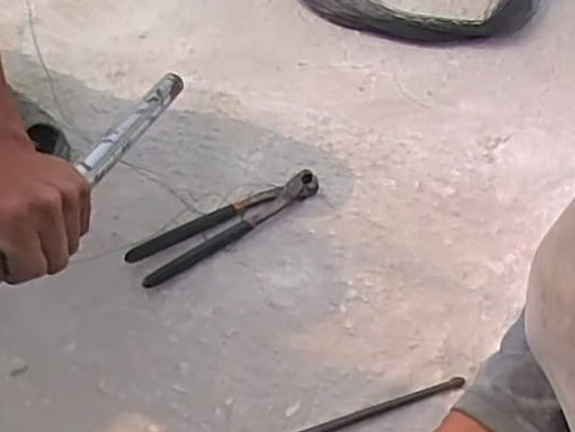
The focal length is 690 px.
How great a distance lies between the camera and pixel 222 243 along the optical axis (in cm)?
77.1

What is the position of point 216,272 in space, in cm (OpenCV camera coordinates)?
(-7.2, 5.9, 75.2)

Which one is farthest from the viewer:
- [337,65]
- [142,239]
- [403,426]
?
[337,65]

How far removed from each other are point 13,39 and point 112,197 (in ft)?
1.158

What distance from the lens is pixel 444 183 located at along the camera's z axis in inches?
32.82

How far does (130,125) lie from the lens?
2.307 ft

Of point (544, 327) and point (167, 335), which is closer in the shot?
point (544, 327)

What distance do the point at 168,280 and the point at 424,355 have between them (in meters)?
0.278

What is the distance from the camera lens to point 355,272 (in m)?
0.752

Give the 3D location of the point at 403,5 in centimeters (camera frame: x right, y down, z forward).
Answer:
(19.7, -35.9, 114.2)

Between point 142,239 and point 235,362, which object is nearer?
point 235,362

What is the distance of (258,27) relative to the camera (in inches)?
42.24

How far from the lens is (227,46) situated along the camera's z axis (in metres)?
1.024

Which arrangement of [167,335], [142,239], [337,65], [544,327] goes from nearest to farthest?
1. [544,327]
2. [167,335]
3. [142,239]
4. [337,65]

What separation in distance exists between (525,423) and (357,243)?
418mm

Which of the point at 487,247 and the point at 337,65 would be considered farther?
the point at 337,65

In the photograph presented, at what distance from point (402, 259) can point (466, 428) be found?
0.393 metres

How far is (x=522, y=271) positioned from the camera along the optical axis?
749mm

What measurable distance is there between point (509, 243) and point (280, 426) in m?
0.333

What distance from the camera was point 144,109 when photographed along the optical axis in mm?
737

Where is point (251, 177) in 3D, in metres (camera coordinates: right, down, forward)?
(-0.040, -0.047, 0.844)

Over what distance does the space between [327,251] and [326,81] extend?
0.297 m

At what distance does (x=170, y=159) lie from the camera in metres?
0.876
